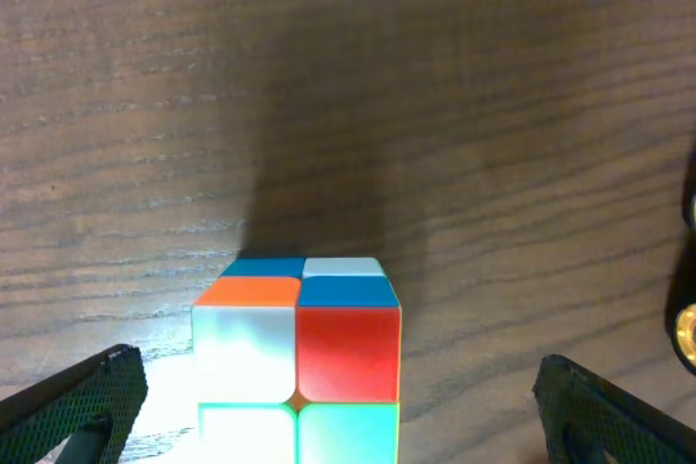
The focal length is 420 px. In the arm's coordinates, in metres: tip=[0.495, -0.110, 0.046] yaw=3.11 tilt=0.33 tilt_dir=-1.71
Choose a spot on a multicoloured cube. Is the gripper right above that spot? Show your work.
Multicoloured cube: pixel (295, 316)
Spot straight below the gripper: (334, 372)
Gap right in the picture ≈ -0.009 m
Gap up in the picture ≈ 0.015 m
Picture right, in the arm's axes = (cos(yaw), sin(yaw)) = (cos(3.11), sin(3.11)) = (-1.000, 0.032)
Picture up, in the arm's axes = (-sin(yaw), cos(yaw)) = (-0.032, -1.000)
Move = gap right × picture right + gap up × picture up = -0.009 × (-1.000, 0.032) + 0.015 × (-0.032, -1.000) = (0.009, -0.015) m
Goal = tip + move = (0.495, -0.110) + (0.009, -0.015) = (0.504, -0.125) m
Distance to move = √(0.009² + (-0.015)²) = 0.017 m
Lined up (within 0.02 m)? 0.017 < 0.02, so yes
